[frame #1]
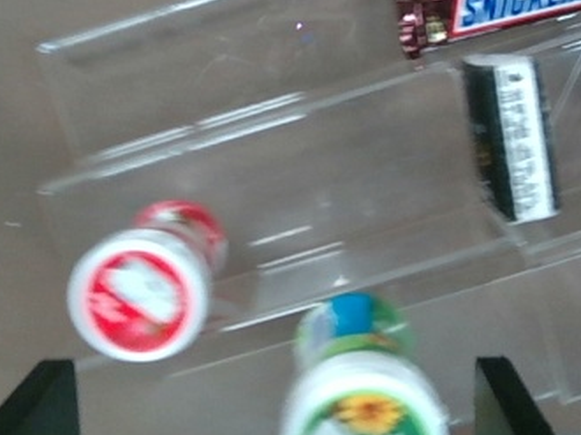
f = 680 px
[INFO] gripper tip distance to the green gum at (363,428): 3in.
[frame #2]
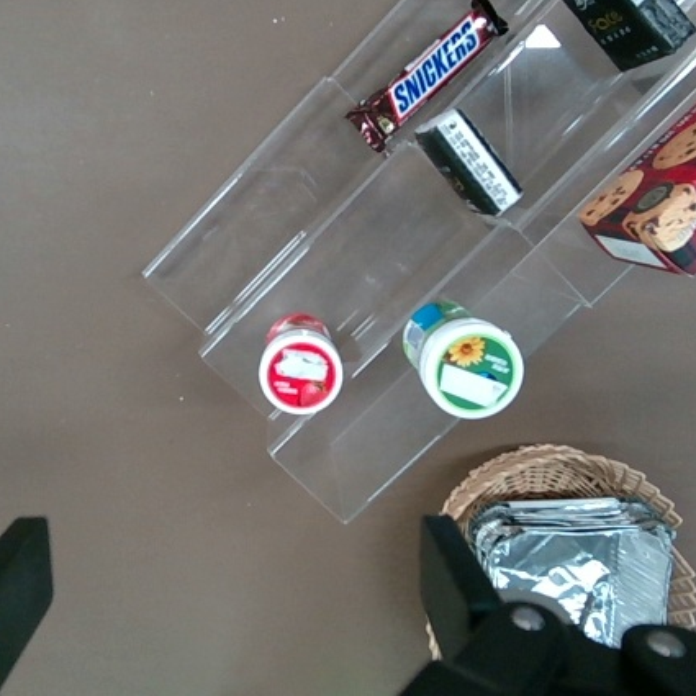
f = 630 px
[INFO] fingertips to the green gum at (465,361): 9in.
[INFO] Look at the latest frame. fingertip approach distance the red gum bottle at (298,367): 10in.
